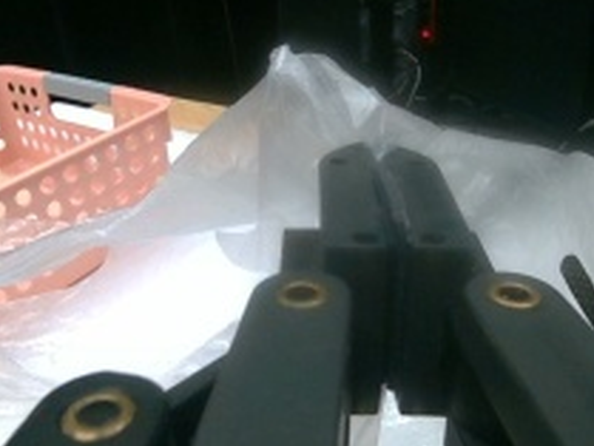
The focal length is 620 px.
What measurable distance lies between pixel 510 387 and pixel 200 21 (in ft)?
5.117

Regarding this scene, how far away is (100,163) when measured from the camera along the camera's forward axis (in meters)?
0.367

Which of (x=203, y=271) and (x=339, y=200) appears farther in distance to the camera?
(x=203, y=271)

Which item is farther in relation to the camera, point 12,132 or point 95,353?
point 12,132

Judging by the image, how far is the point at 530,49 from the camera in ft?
5.607

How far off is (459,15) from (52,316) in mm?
1782

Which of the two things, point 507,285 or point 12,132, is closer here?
point 507,285

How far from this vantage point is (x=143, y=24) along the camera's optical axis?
147.0 cm

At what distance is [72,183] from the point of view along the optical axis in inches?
14.01

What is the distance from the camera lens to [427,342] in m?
0.078

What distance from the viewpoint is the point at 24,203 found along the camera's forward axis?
33.4 centimetres

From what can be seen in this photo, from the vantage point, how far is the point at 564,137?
5.656 ft

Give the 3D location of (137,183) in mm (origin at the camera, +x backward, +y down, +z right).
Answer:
(-394, -26, -100)

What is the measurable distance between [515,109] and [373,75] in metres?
0.444

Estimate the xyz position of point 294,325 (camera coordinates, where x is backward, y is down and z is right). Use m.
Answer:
(-0.066, 0.011, 0.000)

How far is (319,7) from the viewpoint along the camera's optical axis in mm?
1583

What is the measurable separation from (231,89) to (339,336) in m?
1.635

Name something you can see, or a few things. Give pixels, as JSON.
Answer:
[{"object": "crumpled clear plastic bag", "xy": [75, 237]}]
